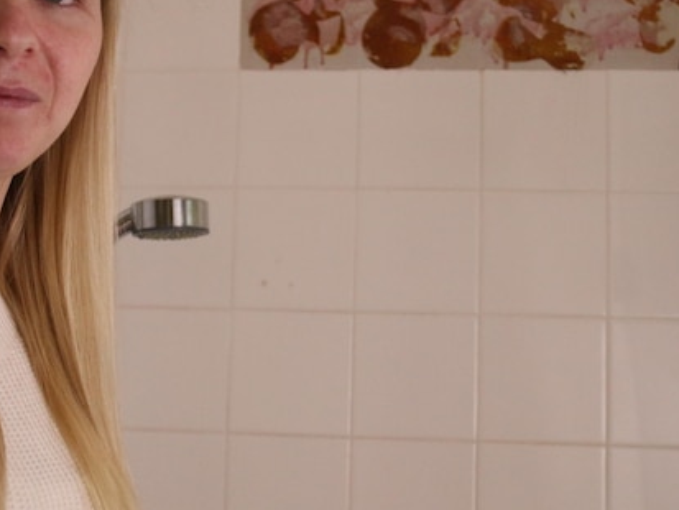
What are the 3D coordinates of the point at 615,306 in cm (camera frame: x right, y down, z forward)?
(40, 8, 189)

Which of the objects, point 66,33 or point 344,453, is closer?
point 66,33

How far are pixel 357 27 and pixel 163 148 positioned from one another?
0.35 m

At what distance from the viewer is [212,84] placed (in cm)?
194

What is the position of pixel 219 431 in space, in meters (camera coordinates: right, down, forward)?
(-0.18, 0.27, 1.88)

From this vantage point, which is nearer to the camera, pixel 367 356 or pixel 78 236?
pixel 78 236

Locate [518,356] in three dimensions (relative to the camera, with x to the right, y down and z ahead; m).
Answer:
(0.26, 0.15, 1.88)

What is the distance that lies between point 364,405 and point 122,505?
100cm

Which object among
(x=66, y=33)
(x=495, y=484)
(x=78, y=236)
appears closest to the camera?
(x=66, y=33)

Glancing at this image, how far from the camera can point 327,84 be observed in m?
1.93

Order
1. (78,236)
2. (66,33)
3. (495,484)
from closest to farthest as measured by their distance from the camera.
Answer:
1. (66,33)
2. (78,236)
3. (495,484)

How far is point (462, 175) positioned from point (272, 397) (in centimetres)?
44

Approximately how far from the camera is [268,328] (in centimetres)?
190

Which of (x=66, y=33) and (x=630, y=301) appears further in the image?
(x=630, y=301)

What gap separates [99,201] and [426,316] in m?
0.95

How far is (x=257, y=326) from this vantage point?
1.90m

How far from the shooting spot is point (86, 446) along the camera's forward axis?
2.87 feet

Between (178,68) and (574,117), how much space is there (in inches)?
23.9

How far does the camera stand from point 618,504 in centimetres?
185

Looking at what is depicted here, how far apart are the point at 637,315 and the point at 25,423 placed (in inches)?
48.6

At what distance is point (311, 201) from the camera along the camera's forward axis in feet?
6.28

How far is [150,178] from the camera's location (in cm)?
193

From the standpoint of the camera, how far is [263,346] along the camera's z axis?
6.22ft
